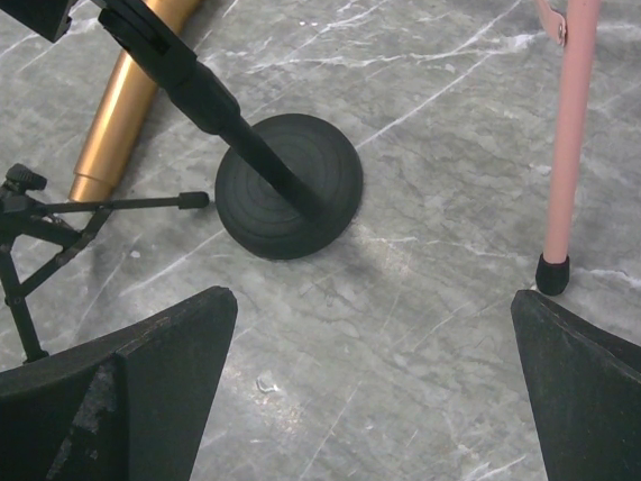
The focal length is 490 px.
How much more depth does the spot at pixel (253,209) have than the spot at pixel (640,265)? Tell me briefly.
Looks like 3.1 inches.

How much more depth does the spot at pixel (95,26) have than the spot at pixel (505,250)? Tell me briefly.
Looks like 6.5 inches.

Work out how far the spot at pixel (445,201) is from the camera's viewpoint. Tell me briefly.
Estimated at 13.0 inches.

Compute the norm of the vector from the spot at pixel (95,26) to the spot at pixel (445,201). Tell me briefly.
~14.4 inches

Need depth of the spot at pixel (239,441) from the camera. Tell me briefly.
Approximately 13.0 inches.

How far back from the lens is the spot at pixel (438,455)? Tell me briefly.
Somewhere near 11.4 inches.

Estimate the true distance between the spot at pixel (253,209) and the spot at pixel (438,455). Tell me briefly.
They're about 8.1 inches apart.

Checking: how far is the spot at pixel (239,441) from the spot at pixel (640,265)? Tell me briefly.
Close to 11.1 inches.

